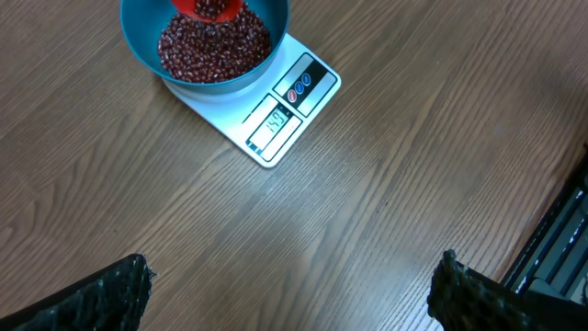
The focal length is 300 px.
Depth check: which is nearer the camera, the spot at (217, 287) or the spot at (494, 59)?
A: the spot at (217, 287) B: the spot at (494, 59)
A
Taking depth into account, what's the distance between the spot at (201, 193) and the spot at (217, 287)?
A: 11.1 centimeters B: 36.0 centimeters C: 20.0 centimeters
A
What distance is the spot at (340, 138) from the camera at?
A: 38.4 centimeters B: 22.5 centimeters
A
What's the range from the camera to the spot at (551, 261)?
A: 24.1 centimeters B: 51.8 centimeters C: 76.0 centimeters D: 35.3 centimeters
D
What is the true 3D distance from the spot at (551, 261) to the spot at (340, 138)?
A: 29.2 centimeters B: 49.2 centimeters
A
